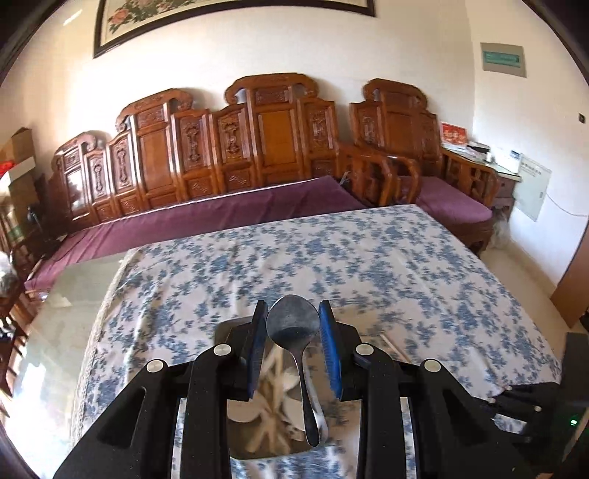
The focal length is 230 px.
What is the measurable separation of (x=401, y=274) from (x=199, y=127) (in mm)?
1197

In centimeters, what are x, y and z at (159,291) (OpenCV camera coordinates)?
(-30.9, 9.3, 44.7)

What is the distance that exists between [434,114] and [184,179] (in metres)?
1.730

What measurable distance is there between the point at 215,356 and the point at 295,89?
4.421ft

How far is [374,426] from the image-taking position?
0.150ft

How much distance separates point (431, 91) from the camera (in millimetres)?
1107

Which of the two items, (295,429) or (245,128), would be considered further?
(245,128)

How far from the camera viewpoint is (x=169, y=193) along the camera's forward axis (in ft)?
3.728

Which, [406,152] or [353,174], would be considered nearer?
[353,174]

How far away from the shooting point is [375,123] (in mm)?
1177

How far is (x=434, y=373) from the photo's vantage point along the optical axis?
0.061m

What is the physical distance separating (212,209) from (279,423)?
3.201 ft

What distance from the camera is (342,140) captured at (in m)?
1.247

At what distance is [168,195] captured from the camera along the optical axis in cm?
113.9

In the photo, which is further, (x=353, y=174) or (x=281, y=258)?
(x=353, y=174)

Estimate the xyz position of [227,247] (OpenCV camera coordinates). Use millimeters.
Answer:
(-173, -8, 572)

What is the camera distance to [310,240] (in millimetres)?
578

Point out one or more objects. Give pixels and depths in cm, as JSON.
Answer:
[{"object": "metal spoon", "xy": [293, 324], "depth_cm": 12.5}]
